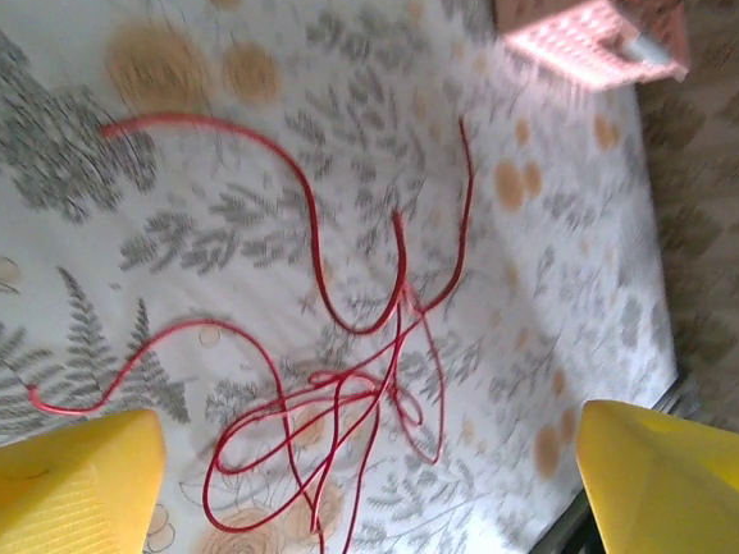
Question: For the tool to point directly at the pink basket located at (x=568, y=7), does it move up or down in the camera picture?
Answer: Up.

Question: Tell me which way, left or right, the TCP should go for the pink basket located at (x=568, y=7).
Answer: Right, no doubt.

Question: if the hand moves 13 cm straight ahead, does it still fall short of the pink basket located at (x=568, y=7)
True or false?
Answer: true

